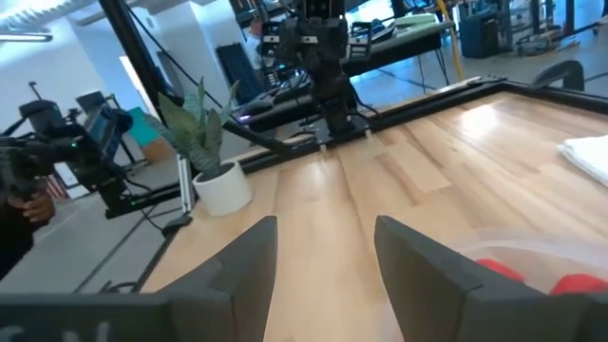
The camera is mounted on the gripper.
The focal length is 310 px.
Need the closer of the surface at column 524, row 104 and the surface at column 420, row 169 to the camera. The surface at column 420, row 169.
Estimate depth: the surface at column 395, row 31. 37.8 inches.
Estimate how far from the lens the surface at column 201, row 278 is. 2.4 inches.
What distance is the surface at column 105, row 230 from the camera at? 121.7 inches.
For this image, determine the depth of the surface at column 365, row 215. 16.7 inches.
